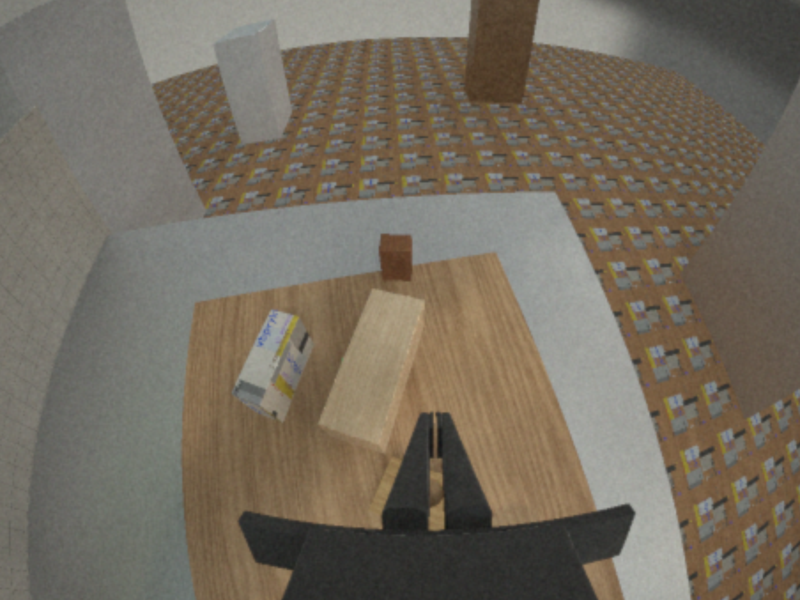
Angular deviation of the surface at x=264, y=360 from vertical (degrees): 90°
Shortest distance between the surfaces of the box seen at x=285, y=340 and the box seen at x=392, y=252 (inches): 5 inches
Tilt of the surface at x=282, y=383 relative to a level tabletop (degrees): 90°
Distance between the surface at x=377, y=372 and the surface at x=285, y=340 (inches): 4 inches
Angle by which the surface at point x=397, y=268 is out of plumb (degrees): 0°
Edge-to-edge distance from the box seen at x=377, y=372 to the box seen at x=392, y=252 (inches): 2 inches
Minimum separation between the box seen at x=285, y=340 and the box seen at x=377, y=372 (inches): 2 inches
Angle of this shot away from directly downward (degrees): 33°
